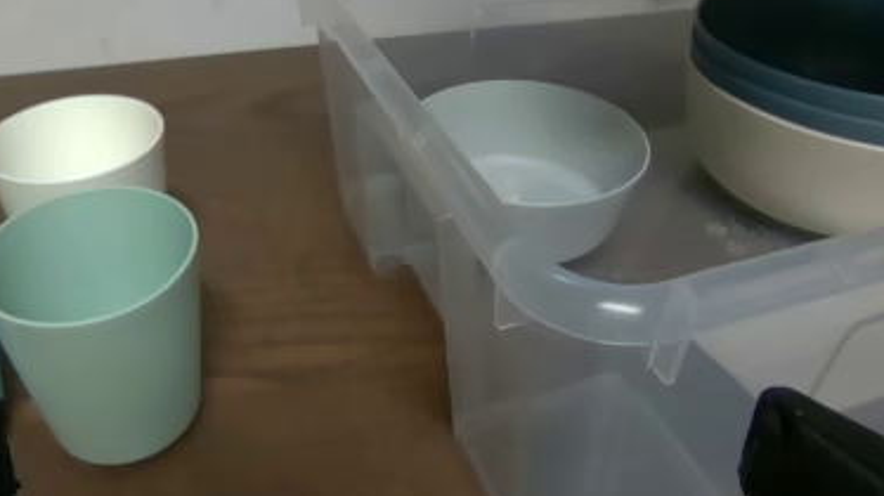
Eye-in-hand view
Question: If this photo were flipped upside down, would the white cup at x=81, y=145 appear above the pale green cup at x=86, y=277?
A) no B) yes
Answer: A

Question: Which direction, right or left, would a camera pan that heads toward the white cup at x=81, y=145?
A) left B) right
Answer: A

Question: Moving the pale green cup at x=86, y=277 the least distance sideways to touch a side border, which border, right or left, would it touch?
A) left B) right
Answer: A

